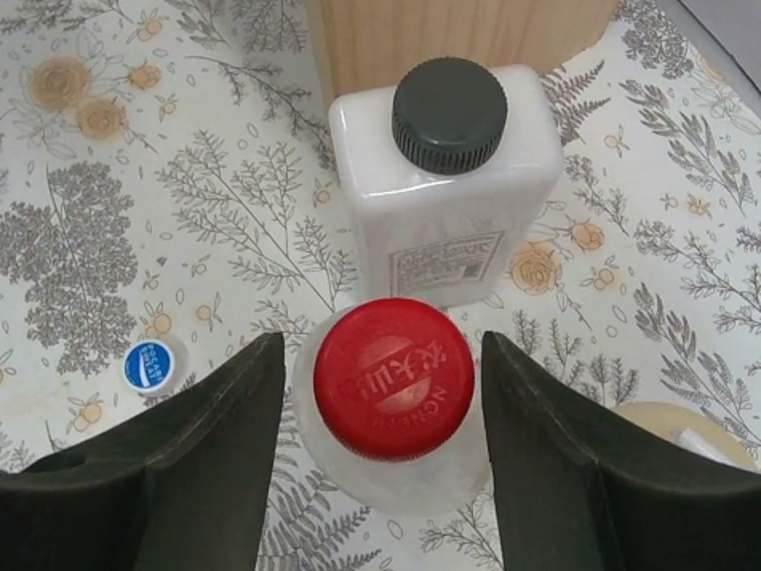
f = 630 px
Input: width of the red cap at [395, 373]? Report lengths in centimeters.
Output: 3.0
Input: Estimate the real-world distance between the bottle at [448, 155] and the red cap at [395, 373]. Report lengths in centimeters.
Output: 9.2
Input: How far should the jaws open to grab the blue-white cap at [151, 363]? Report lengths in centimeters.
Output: 2.8
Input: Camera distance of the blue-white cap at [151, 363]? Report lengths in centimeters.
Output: 33.3
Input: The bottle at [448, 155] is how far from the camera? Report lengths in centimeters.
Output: 19.1
